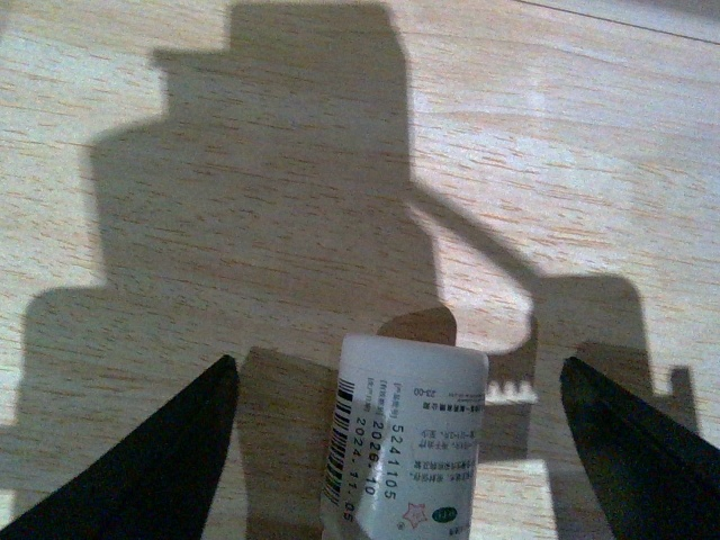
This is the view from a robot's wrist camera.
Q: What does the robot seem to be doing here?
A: It seems to be reaching its open gripper toward a small white bottle, perhaps to grasp it.
Q: Which sits closer to the camera, the small white medicine bottle @ (404, 444) or pixel (655, 233), in this frame?
A: The small white medicine bottle @ (404, 444)
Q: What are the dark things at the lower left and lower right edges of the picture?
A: The gripper's fingers
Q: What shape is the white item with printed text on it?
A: Roughly cylindrical
